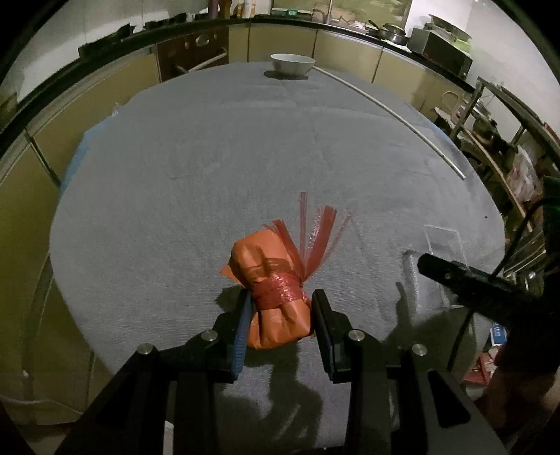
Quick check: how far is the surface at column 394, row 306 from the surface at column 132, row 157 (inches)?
Around 14.4 in.
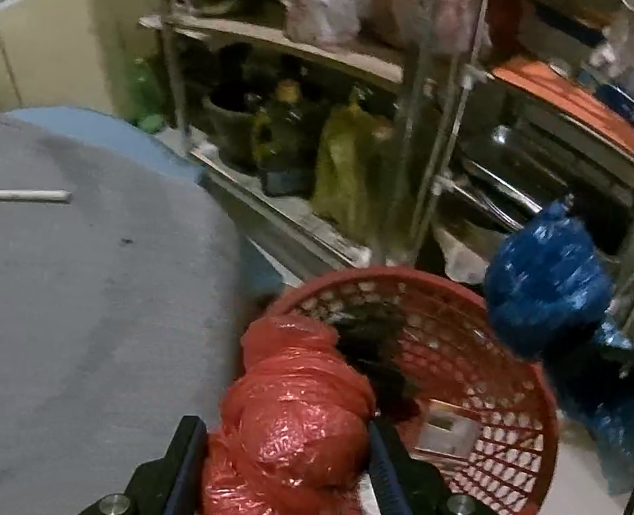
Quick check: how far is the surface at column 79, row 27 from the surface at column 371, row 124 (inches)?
Around 44.5 in.
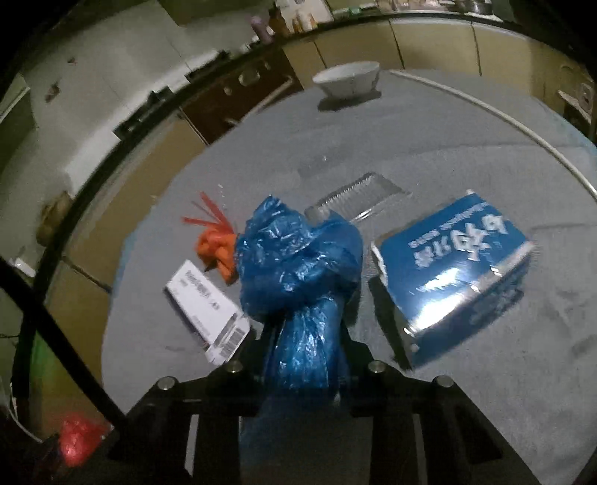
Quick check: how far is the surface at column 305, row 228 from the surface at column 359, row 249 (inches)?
Around 1.2 in.
